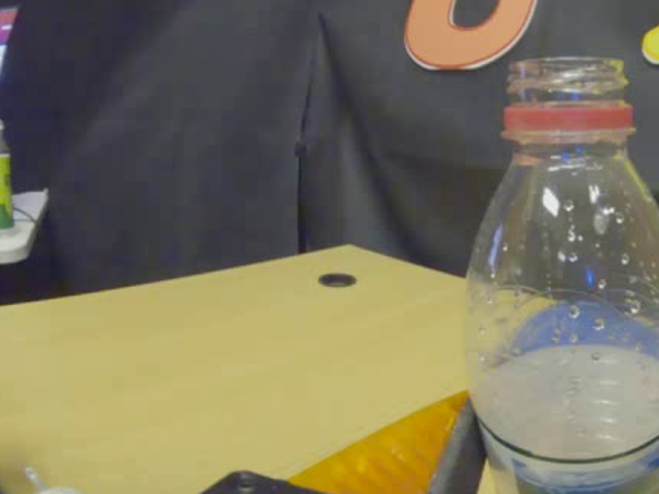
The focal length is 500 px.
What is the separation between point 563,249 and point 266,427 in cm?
33.4

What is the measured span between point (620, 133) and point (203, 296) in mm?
677

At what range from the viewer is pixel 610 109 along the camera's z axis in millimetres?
87

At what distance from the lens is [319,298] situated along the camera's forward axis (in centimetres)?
68.3

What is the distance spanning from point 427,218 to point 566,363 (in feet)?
2.452

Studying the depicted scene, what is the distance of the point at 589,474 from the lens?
0.094 meters

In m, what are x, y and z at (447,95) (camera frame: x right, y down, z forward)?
(0.181, -0.278, 0.747)

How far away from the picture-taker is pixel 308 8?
3.611 feet

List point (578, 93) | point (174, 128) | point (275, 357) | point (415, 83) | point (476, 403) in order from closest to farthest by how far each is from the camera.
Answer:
point (578, 93)
point (476, 403)
point (275, 357)
point (415, 83)
point (174, 128)

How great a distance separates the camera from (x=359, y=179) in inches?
39.60

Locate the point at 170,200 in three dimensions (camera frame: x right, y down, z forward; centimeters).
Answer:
(-38.7, -10.0, 110.9)

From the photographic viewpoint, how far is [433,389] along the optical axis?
1.392 ft

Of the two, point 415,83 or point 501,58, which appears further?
point 415,83

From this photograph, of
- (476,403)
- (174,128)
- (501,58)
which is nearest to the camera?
(476,403)

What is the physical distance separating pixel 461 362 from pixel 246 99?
87.4cm

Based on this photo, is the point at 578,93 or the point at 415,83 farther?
the point at 415,83

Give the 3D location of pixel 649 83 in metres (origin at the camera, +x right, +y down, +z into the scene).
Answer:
(0.358, -0.220, 0.449)

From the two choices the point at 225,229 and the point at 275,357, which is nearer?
the point at 275,357

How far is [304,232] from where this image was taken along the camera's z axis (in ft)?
4.001

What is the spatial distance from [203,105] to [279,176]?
264 millimetres

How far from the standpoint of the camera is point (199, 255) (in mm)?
1151

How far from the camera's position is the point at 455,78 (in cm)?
73.2

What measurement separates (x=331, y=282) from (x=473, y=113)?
362mm
